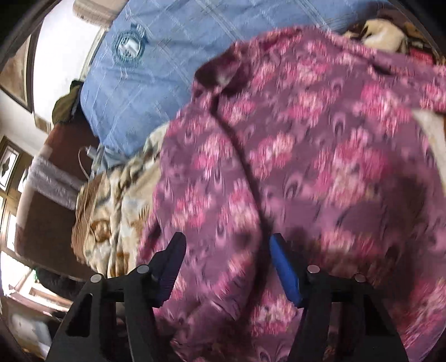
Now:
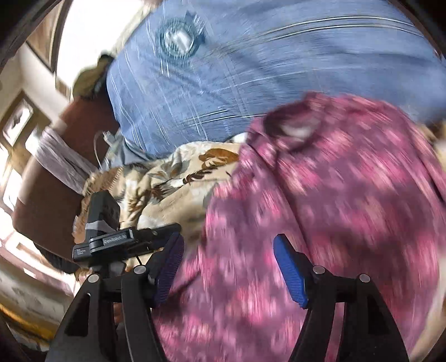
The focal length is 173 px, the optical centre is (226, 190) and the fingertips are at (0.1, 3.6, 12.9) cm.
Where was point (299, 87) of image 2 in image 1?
[223, 47]
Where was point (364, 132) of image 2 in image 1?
[284, 55]
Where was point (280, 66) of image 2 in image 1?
[205, 37]
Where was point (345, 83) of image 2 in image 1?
[258, 28]
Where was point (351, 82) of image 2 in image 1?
[263, 24]
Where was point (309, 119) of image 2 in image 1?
[235, 64]
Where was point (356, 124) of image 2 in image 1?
[276, 52]
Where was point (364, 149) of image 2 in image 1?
[288, 68]
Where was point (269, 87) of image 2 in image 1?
[202, 56]
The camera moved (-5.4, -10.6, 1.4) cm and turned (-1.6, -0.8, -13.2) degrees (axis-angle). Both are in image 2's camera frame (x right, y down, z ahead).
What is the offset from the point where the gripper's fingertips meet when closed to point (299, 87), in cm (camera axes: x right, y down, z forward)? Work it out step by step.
Match in image 1: (223, 47)
Lens distortion: too large to triangulate
Depth ≈ 22.0 cm
Right of the camera ≈ 11.6 cm
Down from the camera ≈ -16.4 cm
Offset = (right, down, depth) − fingertips = (11.6, -16.4, 22.0) − (0.1, 3.6, 12.9) = (11.5, -20.0, 9.1) cm
Between the fingers? no
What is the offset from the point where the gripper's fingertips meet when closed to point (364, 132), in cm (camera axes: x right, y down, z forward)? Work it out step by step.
Match in image 1: (284, 55)
Lens distortion: too large to triangulate
Depth ≈ 16.0 cm
Right of the camera ≈ 18.0 cm
Down from the camera ≈ -7.5 cm
Offset = (right, down, depth) − fingertips = (18.0, -7.5, 16.0) − (0.1, 3.6, 12.9) = (17.9, -11.1, 3.1) cm
Between the fingers? no
